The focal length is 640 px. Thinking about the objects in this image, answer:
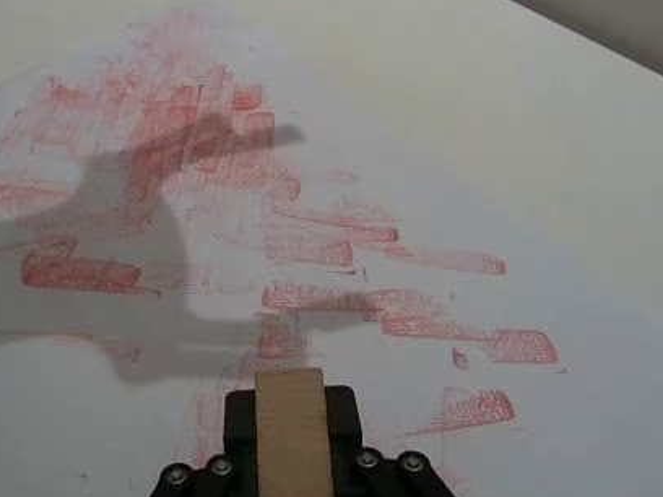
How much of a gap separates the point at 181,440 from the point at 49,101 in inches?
6.70

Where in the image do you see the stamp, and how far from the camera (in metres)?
[291, 468], 0.147 metres

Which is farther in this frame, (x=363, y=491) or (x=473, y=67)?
(x=473, y=67)

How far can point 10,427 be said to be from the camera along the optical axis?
0.661 ft

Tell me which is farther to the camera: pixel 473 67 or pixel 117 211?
pixel 473 67

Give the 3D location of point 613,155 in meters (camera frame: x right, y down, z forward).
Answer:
(0.107, -0.036, 0.254)

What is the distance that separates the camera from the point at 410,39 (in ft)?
0.967

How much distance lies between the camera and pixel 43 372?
0.694ft

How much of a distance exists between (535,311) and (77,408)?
155 mm

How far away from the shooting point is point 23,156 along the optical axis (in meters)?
0.262

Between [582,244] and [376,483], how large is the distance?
0.428 ft

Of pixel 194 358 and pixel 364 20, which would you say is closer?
pixel 194 358

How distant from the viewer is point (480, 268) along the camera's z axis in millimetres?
227

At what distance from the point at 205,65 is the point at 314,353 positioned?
149mm

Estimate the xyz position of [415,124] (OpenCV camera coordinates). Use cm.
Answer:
(3.4, -5.1, 26.4)

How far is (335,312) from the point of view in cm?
22.0

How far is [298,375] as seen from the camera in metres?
0.164

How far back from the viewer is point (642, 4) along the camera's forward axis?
0.310 meters
